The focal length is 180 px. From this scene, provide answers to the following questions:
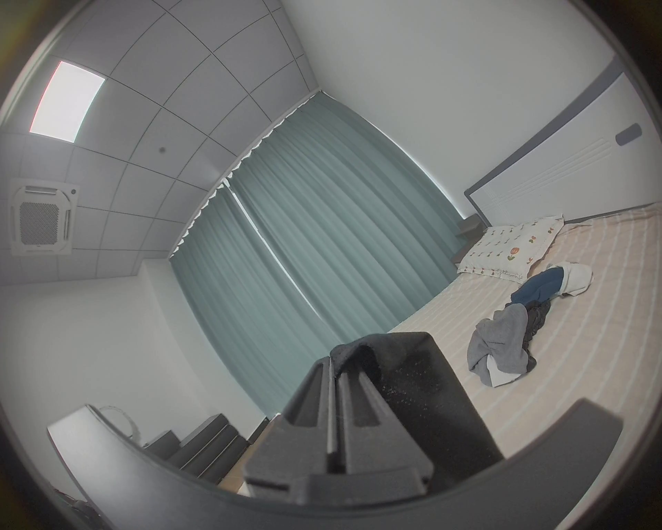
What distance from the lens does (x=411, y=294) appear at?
1.551 meters

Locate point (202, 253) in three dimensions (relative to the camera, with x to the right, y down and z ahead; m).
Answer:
(-1.727, -0.157, 2.104)

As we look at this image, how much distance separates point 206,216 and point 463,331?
2861mm

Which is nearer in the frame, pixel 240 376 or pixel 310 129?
pixel 310 129

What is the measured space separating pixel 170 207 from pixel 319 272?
2055 mm

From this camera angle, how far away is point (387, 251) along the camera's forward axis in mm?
1593

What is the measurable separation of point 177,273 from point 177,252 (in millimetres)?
339

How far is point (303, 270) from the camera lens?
1775mm

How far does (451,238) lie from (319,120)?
6.217 feet

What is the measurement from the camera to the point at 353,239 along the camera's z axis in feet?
5.435

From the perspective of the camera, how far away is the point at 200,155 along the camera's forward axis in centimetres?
148.7

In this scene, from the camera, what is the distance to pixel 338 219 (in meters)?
1.684

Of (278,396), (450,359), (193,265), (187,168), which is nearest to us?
(450,359)

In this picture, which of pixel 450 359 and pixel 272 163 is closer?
pixel 450 359

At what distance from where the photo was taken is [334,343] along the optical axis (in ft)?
5.605

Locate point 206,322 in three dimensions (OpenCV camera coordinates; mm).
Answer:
(-1732, 790, 2123)

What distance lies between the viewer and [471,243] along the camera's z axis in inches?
51.09

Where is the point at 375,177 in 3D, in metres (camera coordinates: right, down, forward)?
(0.441, -0.844, 1.594)

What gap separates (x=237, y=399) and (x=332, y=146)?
3.280 meters

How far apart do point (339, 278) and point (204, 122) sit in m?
2.072

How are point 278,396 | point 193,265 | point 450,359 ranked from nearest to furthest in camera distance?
point 450,359 < point 278,396 < point 193,265

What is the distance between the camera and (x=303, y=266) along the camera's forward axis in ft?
5.821

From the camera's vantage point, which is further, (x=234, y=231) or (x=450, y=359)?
(x=234, y=231)
